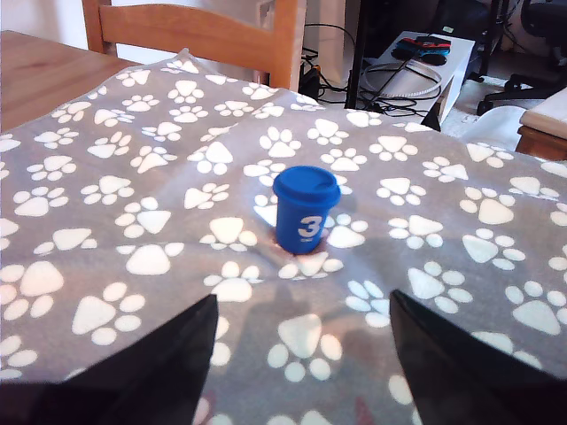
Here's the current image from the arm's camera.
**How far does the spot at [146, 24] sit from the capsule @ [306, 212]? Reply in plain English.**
~46.2cm

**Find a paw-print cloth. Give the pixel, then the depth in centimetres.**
[134, 213], 24.9cm

